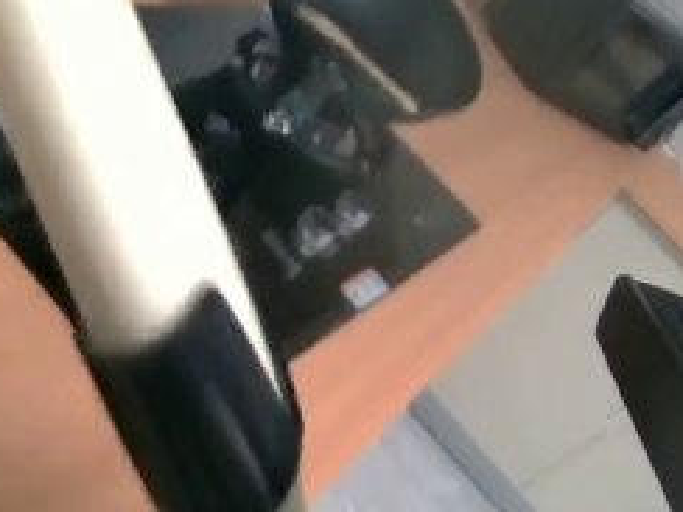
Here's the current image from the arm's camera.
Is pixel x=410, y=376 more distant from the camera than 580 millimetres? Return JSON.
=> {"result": true}
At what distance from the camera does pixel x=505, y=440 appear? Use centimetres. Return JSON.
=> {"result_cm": 210.1}
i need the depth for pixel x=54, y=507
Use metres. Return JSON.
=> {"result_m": 0.497}
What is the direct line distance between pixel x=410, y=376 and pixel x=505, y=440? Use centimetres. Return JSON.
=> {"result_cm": 133.2}
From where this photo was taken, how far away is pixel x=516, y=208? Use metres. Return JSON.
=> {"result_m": 1.311}
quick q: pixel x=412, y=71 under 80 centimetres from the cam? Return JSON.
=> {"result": false}
